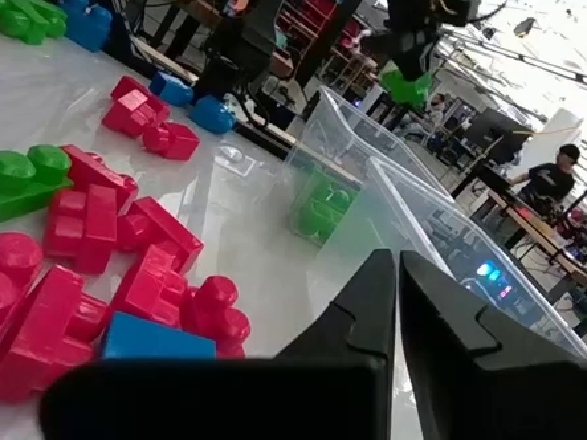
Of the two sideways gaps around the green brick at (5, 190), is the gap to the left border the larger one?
no
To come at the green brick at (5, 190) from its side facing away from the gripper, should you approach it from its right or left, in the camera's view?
left
